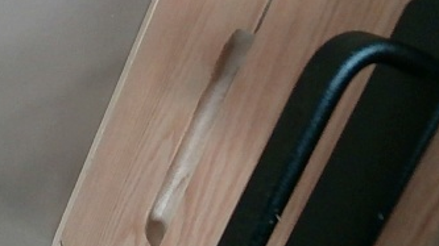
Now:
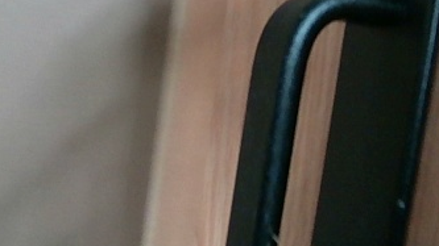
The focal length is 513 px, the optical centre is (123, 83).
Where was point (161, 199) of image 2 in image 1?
[108, 136]
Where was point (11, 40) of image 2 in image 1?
out of view
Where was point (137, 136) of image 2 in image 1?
[101, 72]
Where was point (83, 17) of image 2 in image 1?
out of view
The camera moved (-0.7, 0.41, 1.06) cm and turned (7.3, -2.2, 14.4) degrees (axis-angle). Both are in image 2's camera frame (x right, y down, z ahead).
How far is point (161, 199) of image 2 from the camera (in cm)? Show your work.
Match in image 1: (108, 136)
Lens distortion: small
With the camera's turn undone = (108, 136) rotated by (-7.3, 2.2, -14.4) degrees = (150, 202)
Disparity in x = 150 - 161 = -11 px
Pixels from centre = 150 - 123 = 27 px
Depth = (focal length × move right - pixels from centre × move ahead) / disparity = (513 × (-0.7) - 27 × 1.06) / (-11) = (-359.1 - 28.62) / (-11) = -387.72 / (-11) = 35.2 cm
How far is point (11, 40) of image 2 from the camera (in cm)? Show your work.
Match in image 1: out of view, so can't triangulate
Depth ≈ 32.7 cm
